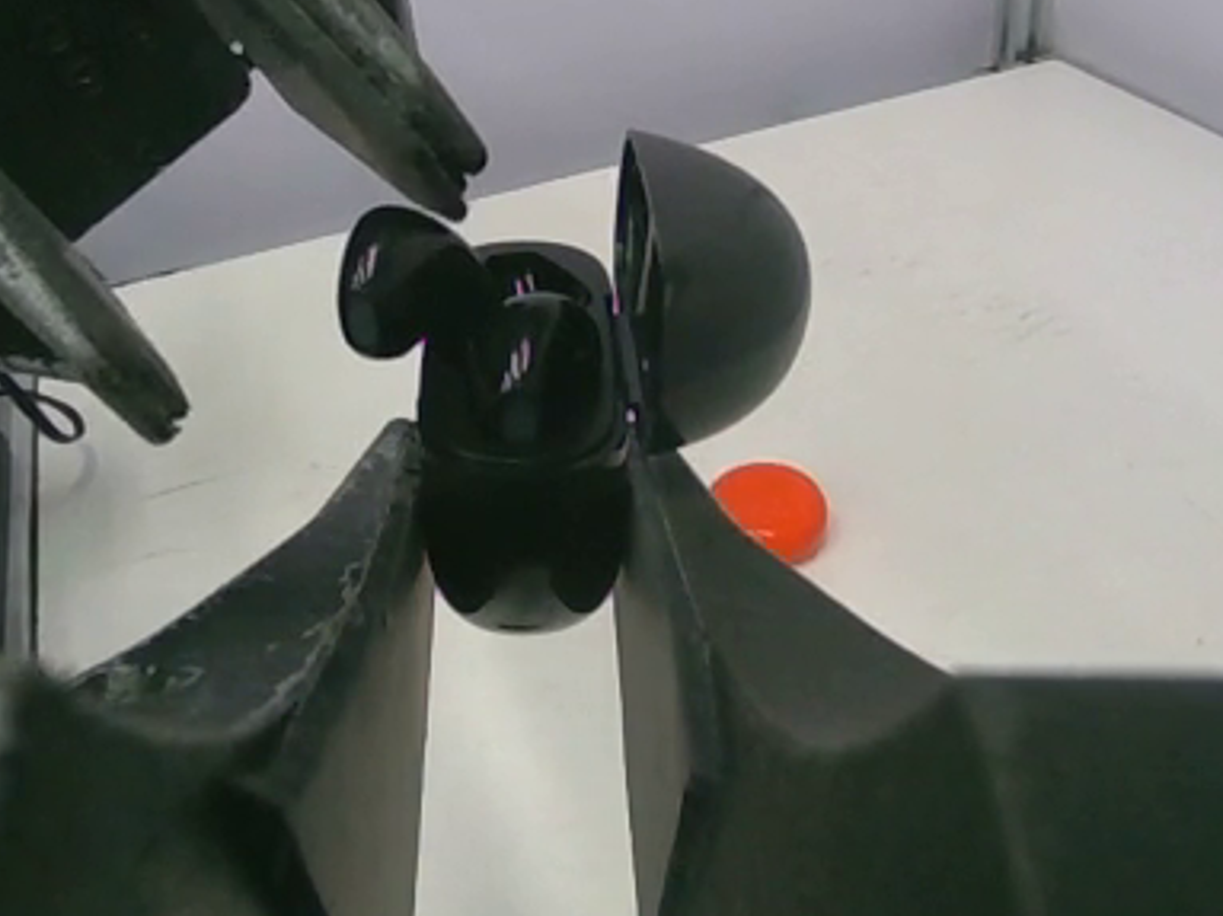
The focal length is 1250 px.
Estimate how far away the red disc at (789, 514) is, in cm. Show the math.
Real size ~ 4.3 cm
Edges: (738, 469), (820, 541)
Apparent size = sqrt((820 - 738)**2 + (541 - 469)**2) = 109 px
Distance from the camera = focal length * real size / apparent size = 1250 * 4.3 / 109 = 49.3 cm
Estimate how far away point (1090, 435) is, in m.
0.532
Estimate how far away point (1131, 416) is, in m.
0.542
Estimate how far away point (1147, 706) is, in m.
0.034
